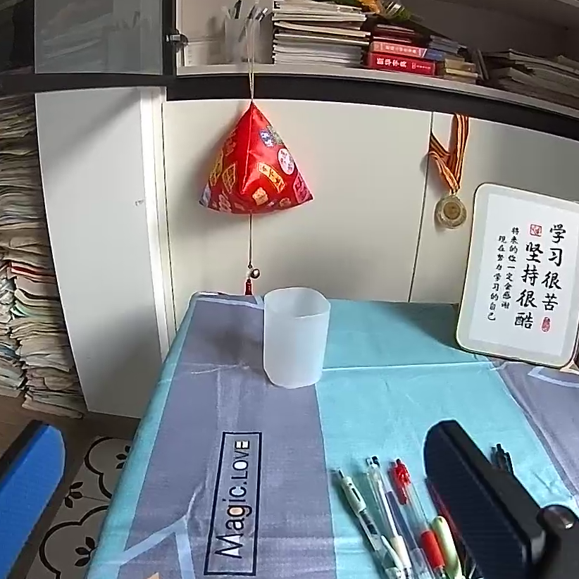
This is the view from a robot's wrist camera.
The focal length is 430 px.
Compared with the spot now at the image centre, does the framed calligraphy board at (525, 275) slip out of the picture earlier or later when the camera turns right? Later.
Would the camera flash's light be stronger by the time it reached the frosted plastic cup than at the red pyramid ornament? Yes.
In a camera coordinate system whose z axis points into the scene, would the red pyramid ornament sit at a lower z than the frosted plastic cup? No.
If this photo were turned upside down, which would then appear lower in it: the frosted plastic cup or the red pyramid ornament? The red pyramid ornament.
If the arm's fingers were set just wide enough for the framed calligraphy board at (525, 275), would they be too narrow for the frosted plastic cup? No.
